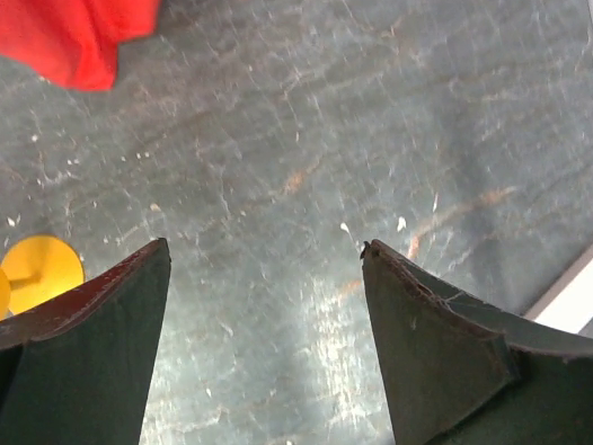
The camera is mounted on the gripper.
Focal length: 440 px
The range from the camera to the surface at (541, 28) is 379 millimetres.
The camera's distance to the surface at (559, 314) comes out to 360 millimetres.
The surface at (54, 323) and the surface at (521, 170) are 384 millimetres apart.
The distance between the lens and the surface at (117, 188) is 367 millimetres.
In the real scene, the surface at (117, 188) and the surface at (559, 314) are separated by 375 millimetres, point to point.
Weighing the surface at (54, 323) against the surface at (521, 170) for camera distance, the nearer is the surface at (54, 323).
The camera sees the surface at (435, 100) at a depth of 376 millimetres.
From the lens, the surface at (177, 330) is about 369 millimetres away.
